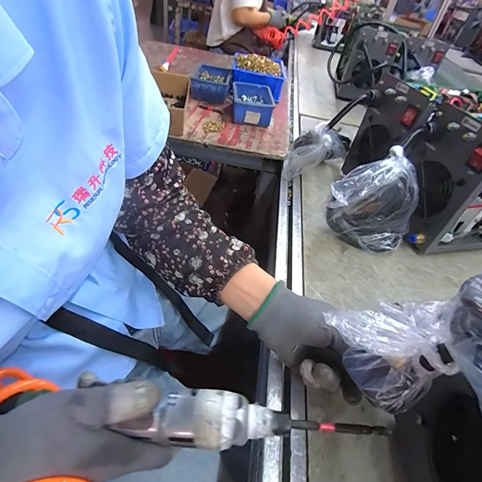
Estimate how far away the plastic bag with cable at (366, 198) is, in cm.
46.3
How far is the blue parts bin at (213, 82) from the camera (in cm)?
83.1
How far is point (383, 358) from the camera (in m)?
0.19
